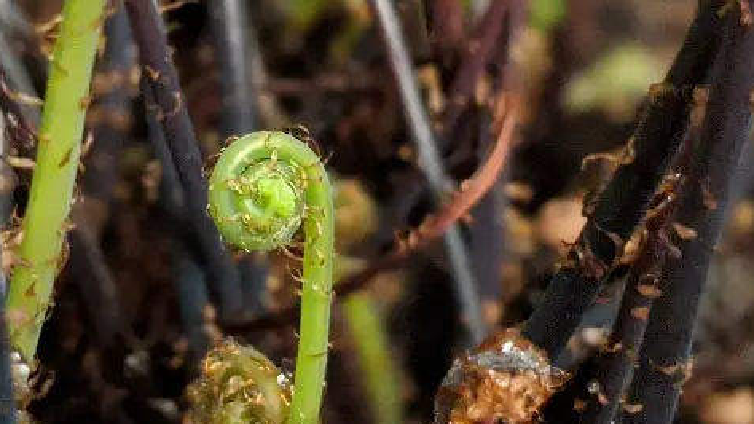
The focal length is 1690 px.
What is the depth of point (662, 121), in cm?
10.6
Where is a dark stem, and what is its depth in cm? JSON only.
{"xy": [700, 198], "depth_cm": 10.8}
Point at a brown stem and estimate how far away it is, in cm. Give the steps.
Position in the image: (416, 239)
Opposite edges: (228, 332), (515, 128)
Apparent size = √((515 − 228)² + (332 − 128)²) = 352 px
Actual size ≈ 2.9 cm
Depth = focal length × actual size ÷ apparent size = 1690 × 2.9 ÷ 352 = 13.9 cm
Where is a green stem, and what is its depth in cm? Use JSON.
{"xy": [377, 370], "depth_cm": 16.4}
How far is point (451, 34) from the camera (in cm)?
15.5
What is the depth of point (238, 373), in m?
0.11
